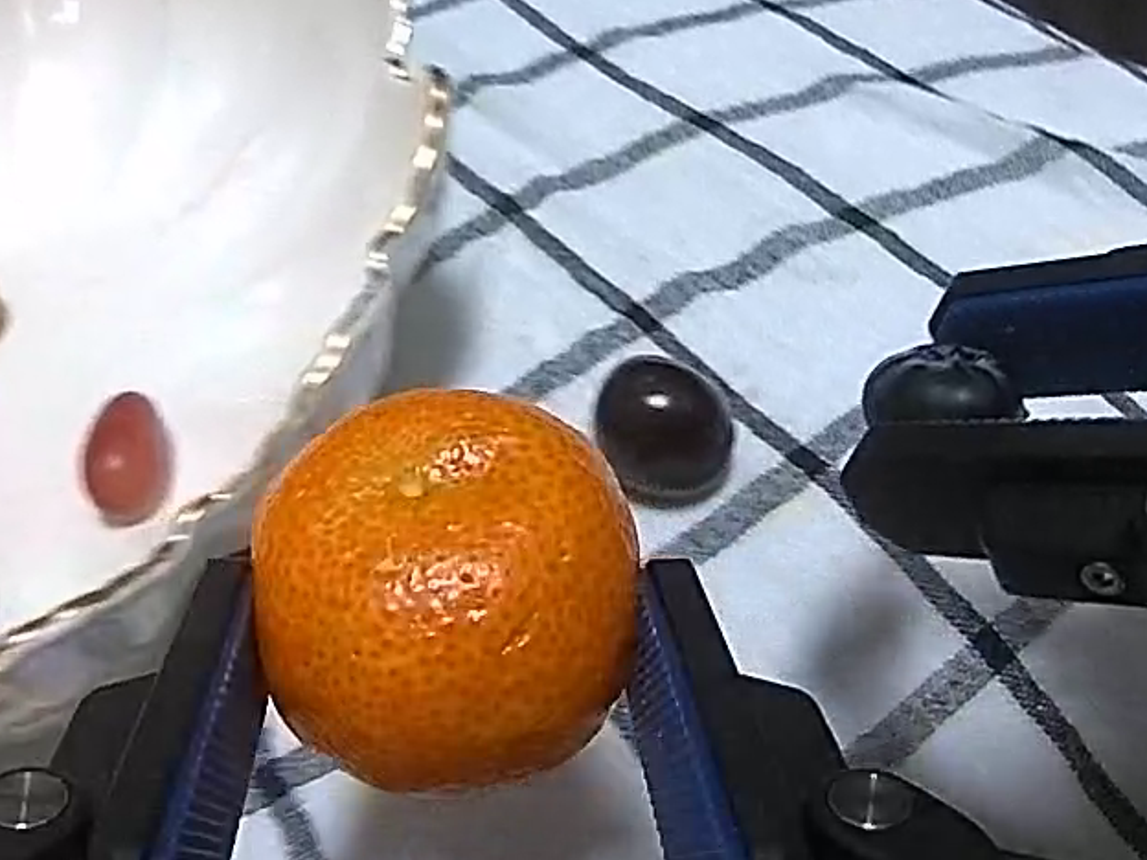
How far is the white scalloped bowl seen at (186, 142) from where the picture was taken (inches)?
approximately 12.3 in
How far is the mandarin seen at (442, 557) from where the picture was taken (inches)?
approximately 4.1 in
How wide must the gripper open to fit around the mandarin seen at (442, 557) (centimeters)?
approximately 3.9 cm
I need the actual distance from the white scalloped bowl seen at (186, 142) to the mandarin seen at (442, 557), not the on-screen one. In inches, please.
approximately 9.0 in
